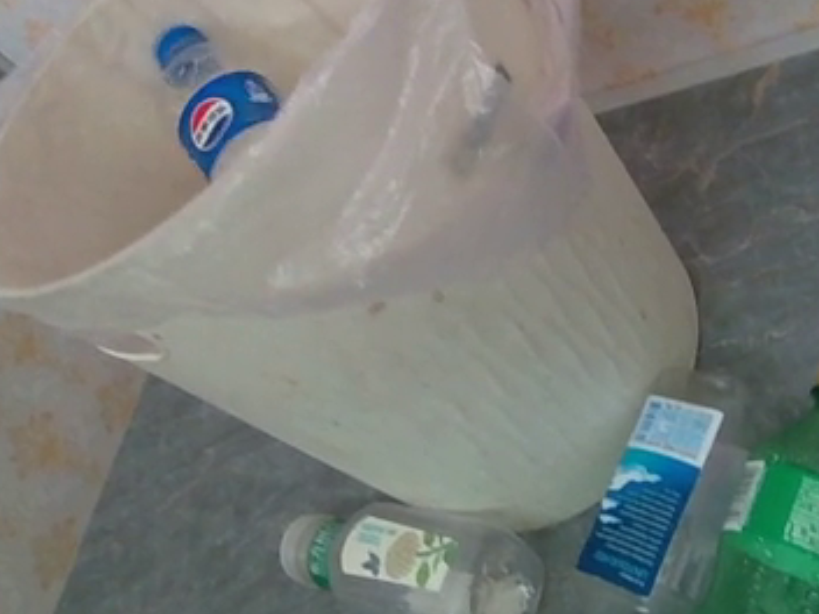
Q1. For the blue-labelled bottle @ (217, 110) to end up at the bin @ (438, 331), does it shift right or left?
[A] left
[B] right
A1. B

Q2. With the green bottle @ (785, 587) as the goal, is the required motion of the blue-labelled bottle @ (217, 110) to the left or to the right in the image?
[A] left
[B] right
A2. B

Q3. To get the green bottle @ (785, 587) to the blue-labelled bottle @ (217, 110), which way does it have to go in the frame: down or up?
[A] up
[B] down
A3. A

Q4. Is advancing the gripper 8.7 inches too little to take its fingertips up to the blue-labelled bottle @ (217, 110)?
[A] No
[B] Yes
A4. B

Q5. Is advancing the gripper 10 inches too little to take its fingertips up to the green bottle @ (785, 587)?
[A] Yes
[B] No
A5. B

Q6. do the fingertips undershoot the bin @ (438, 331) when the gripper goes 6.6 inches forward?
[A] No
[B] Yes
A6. B

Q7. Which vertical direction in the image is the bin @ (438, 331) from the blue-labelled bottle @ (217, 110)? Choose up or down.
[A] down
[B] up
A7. A

